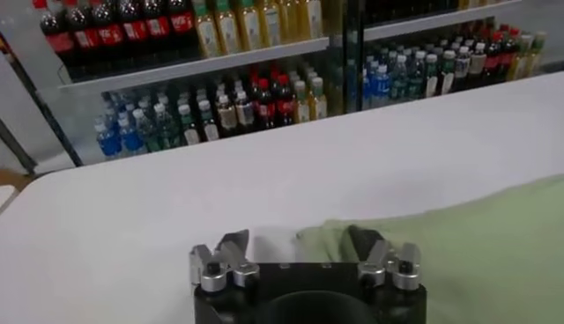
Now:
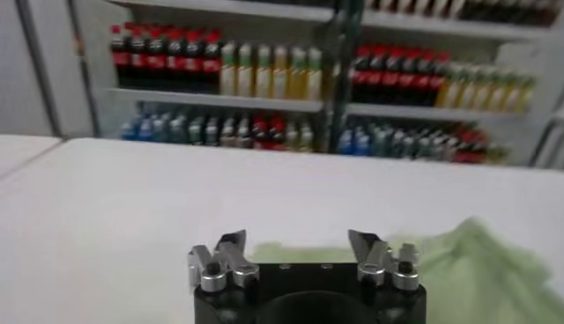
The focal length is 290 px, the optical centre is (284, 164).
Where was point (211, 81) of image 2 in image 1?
[188, 43]
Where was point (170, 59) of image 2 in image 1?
[127, 27]
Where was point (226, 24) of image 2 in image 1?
out of view
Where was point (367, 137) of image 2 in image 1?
[385, 66]
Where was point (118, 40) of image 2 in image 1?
[49, 18]
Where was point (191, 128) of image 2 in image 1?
[181, 109]
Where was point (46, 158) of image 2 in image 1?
out of view
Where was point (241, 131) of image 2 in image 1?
[240, 97]
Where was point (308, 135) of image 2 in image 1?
[318, 80]
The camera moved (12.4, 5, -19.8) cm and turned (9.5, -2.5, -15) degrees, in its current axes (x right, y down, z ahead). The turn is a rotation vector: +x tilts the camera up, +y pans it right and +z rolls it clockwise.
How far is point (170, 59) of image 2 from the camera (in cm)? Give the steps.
Match in image 1: (127, 27)
Lens distortion: small
With the camera's turn undone = (127, 27) rotated by (-9.5, 2.5, 15) degrees = (184, 53)
Parallax in x = 184 − 170 = 14 px
Pixels from centre = 184 − 284 = -100 px
Depth = (focal length × move right − pixels from centre × move ahead) / parallax = (290 × 12.4 − (-100) × (-19.8)) / 14 = (3596 − 1980) / 14 = 1616 / 14 = 115.4 cm
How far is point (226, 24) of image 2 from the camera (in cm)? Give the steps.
Match in image 1: out of view, so can't triangulate
Depth ≈ 136.1 cm
